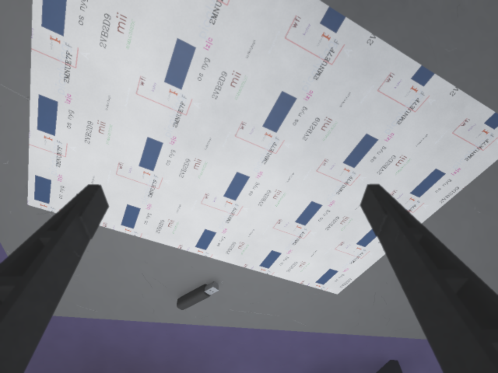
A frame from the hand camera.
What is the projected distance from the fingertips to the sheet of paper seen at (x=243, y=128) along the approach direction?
About 92 mm

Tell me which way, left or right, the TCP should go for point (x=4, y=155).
Left

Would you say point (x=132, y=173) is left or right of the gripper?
Left

